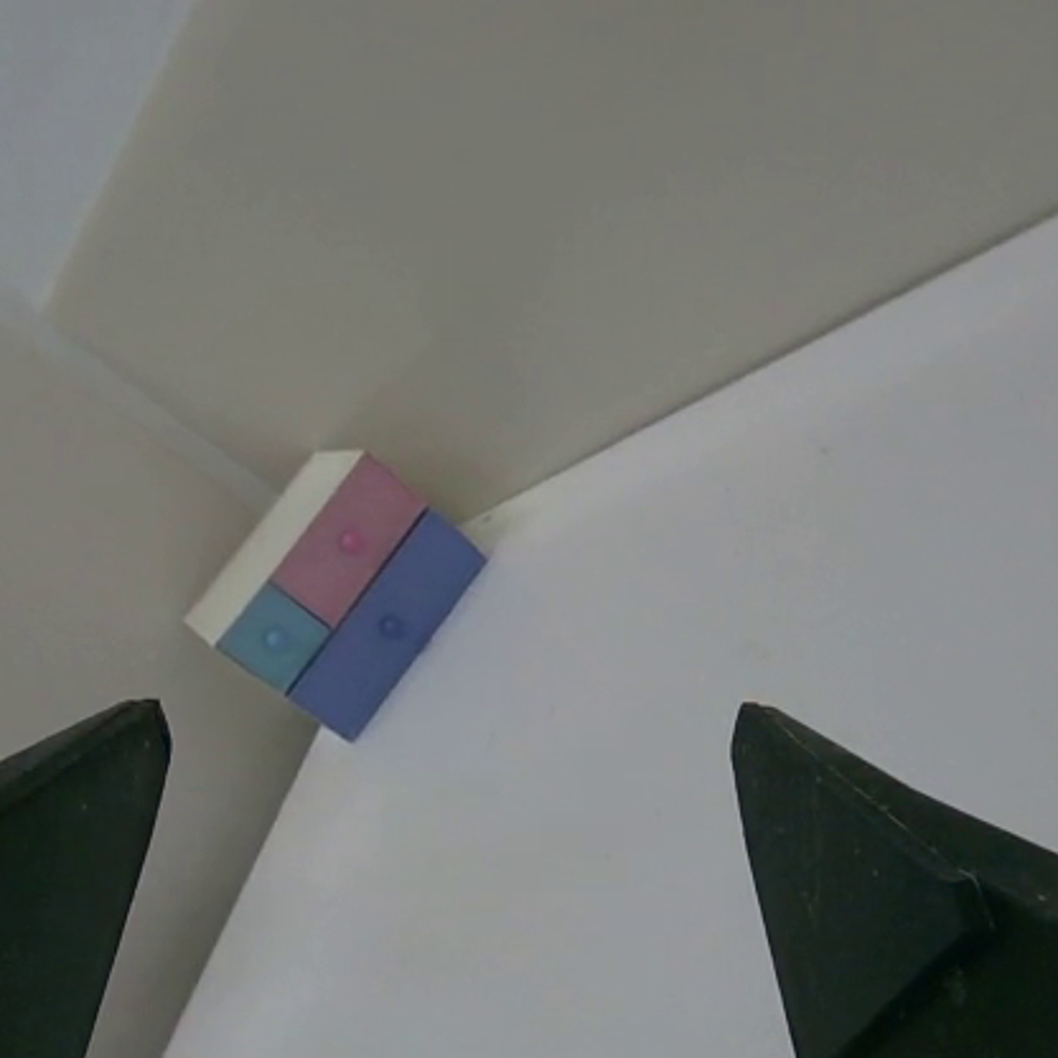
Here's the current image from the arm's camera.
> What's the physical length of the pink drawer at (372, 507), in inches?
It comes to about 5.8 in.
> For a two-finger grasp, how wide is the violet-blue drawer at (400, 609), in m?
Best guess: 0.074 m.
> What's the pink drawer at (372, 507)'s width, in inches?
My estimate is 3.0 in.
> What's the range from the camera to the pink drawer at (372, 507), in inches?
Its depth is about 37.0 in.
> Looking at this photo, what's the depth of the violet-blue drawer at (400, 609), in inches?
Roughly 37.7 in from the viewpoint.
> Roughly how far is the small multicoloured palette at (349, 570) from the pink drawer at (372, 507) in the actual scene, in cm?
Around 6.3 cm, point to point.
